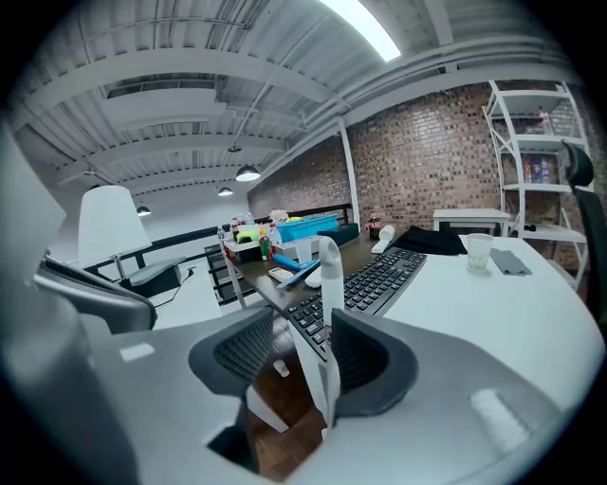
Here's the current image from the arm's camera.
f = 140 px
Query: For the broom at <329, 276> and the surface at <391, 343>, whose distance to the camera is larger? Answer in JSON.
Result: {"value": "broom at <329, 276>"}
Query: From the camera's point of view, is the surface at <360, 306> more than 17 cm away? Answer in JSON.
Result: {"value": true}
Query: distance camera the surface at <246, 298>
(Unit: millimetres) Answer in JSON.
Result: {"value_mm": 1545}
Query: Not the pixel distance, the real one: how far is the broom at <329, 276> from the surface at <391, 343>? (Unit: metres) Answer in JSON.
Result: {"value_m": 0.076}
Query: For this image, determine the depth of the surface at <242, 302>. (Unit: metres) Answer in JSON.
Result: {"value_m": 1.293}
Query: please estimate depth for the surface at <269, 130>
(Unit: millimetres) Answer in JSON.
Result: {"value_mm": 2768}
